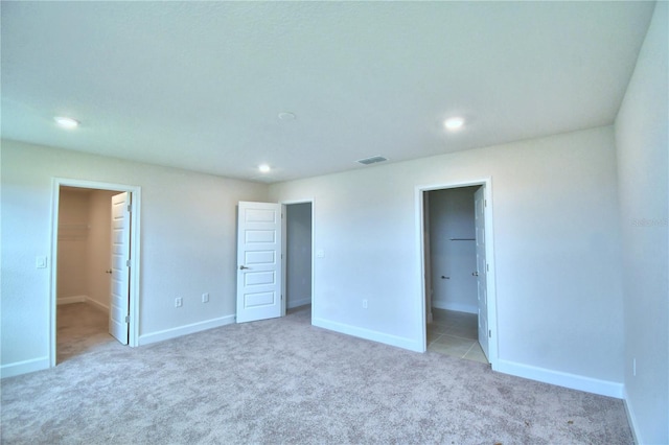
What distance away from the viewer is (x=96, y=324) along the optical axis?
4.92 meters

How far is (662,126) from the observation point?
1.40m

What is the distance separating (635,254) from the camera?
6.78ft

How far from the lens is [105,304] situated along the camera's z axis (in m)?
5.87

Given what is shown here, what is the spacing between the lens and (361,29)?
1.44 metres

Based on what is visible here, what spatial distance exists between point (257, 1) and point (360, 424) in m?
2.77

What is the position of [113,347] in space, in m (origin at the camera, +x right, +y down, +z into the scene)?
(-2.93, 1.65, 3.87)

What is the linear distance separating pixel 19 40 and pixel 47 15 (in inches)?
13.9

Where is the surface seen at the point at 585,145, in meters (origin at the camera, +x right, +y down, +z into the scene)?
(2.40, -0.73, 2.79)

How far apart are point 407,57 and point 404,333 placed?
335cm

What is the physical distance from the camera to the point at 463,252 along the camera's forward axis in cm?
593

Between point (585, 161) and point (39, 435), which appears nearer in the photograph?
point (39, 435)

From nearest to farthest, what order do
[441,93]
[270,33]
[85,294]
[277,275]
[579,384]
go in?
1. [270,33]
2. [441,93]
3. [579,384]
4. [277,275]
5. [85,294]

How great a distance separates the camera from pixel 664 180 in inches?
55.2

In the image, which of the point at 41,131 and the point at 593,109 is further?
the point at 41,131

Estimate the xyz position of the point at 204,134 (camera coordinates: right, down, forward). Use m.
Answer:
(-1.31, -0.89, 2.93)

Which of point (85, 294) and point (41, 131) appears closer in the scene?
point (41, 131)

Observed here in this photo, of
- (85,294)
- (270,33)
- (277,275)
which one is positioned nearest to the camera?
(270,33)

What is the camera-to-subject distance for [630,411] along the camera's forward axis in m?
2.26

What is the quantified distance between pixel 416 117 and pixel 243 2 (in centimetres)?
167

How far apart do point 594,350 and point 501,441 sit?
55.9 inches

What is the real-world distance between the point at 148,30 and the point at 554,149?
347cm

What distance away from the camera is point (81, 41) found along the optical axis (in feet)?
5.04
